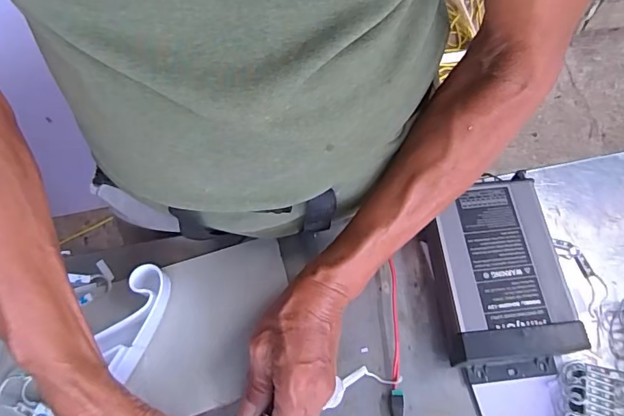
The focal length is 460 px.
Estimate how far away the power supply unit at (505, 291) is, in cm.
43.9
